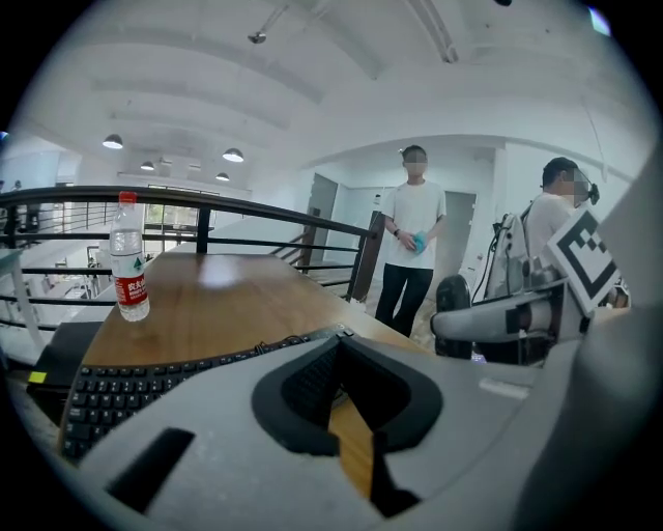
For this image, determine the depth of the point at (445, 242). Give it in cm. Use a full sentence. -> Seen from the camera, the point at (445, 242) lies at a depth of 287.9 centimetres.
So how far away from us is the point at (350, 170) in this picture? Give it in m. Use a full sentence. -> From the viewpoint of this photo, the point at (350, 170) is 4.179 metres away.
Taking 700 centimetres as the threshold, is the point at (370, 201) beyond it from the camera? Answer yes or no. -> no
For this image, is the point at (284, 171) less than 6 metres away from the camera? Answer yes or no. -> yes
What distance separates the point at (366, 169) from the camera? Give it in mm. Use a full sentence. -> In this image, the depth of the point at (366, 169) is roughly 3966 millimetres.
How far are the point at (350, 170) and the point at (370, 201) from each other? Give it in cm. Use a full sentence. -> The direct distance between the point at (350, 170) and the point at (370, 201) works out to 113.7 centimetres.
